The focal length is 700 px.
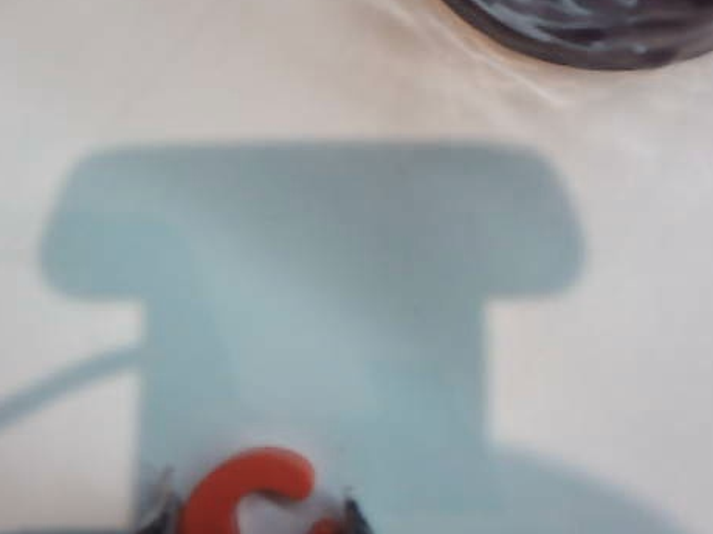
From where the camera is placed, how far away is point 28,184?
0.362 ft

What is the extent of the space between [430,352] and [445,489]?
2.0cm

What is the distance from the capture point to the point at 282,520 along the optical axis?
4.15 inches

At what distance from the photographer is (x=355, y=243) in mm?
111

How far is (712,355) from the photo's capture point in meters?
0.11

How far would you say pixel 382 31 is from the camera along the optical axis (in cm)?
11.4

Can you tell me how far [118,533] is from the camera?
0.11 metres

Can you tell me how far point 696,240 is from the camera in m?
0.11

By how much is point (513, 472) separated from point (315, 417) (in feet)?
0.10

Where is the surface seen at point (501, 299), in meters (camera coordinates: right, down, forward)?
(0.022, 0.005, 0.111)

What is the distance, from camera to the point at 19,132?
0.11 m

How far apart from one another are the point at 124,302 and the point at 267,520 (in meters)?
0.04

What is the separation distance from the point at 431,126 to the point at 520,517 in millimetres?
61

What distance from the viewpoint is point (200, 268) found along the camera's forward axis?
0.11m

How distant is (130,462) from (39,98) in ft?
0.20

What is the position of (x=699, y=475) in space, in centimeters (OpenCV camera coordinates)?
(5.1, 3.1, 10.9)

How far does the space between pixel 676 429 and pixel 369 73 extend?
0.07 metres

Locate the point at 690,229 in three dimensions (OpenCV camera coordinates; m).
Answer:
(0.052, -0.006, 0.112)
